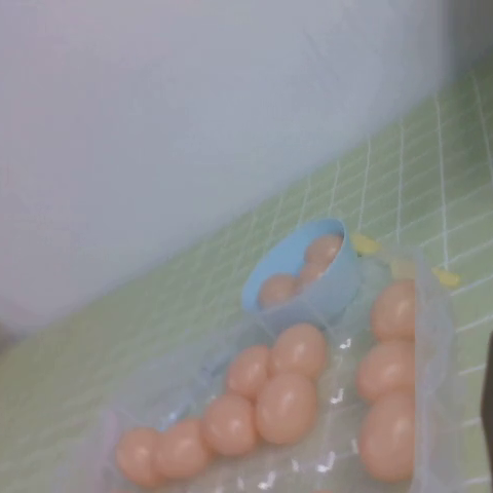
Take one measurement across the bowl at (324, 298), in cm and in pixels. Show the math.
Physical size ≈ 10.6 cm
Opposite edges: (258, 319), (351, 244)
Size in the image = √((351 - 258)² + (319 - 244)²) = 119 px
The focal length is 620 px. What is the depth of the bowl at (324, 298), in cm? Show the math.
Depth = focal length · physical size / size in the image = 620 · 10.6 / 119 = 55.2 cm
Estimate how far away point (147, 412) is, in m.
0.614
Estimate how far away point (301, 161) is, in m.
0.859
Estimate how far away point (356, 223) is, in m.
0.677
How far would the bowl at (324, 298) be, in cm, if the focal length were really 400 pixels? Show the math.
Depth = focal length · physical size / size in the image = 400 · 10.6 / 119 = 35.6 cm
